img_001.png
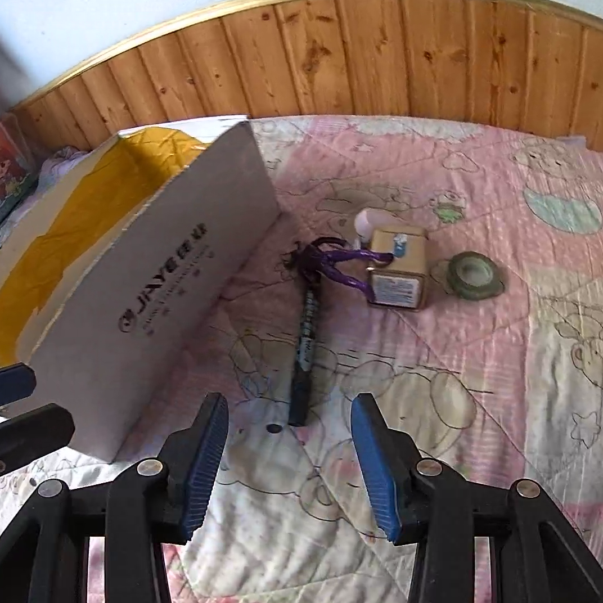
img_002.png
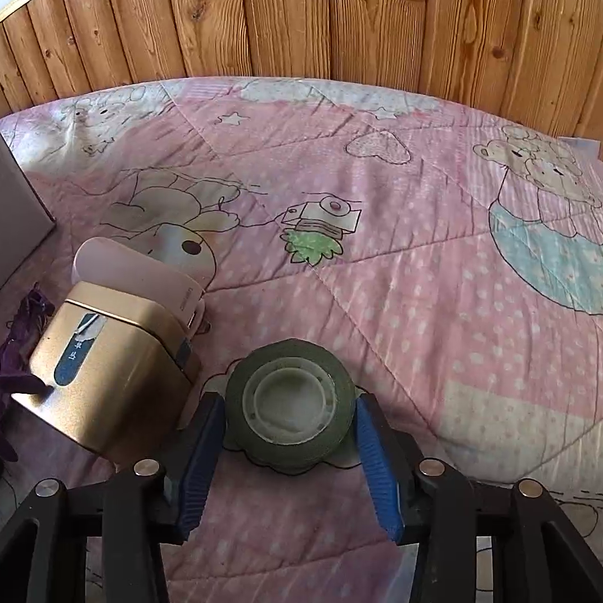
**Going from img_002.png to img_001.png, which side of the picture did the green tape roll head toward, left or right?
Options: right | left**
right

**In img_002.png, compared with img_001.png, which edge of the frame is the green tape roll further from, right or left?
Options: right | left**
right

